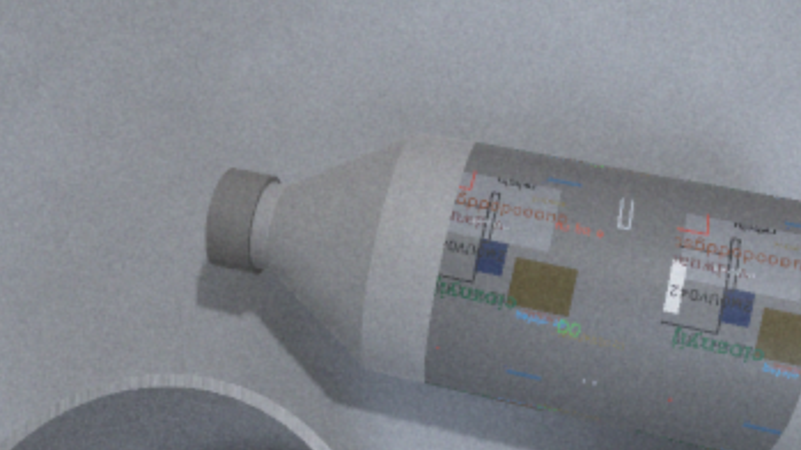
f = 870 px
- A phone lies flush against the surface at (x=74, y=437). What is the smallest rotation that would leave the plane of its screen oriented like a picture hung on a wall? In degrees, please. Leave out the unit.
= 1
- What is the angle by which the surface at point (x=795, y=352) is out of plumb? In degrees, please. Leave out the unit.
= 63
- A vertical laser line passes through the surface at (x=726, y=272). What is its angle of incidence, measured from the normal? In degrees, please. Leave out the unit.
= 2
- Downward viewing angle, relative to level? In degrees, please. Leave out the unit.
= 66
